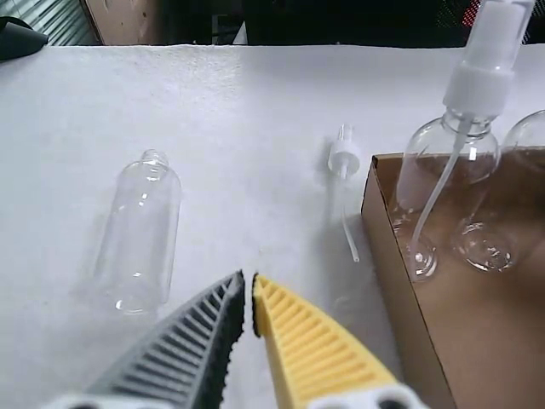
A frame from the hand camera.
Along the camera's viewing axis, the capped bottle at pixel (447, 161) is 17 cm out.
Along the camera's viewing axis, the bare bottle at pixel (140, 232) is 26 cm out.
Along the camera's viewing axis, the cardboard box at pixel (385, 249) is 21 cm out.
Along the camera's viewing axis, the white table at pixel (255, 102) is 35 cm out.
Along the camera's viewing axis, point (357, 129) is 32 cm out.
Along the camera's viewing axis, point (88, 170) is 30 cm out.
